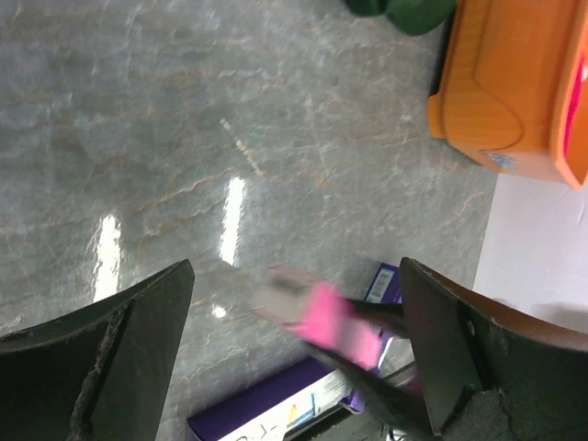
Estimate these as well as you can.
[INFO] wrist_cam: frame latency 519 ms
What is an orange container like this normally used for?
Holding or storing things
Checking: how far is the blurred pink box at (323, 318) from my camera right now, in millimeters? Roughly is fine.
226 millimeters
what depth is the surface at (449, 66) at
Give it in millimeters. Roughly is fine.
485 millimeters
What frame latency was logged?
519 ms
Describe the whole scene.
A gripper's two dark fingers reach over a grey, marbled surface with bright reflections. Near them are a blurred pink and white object and a dark purple and white box, and an orange container stands at the upper right. Part of a dark green object shows at the top edge.
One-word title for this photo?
Tabletop
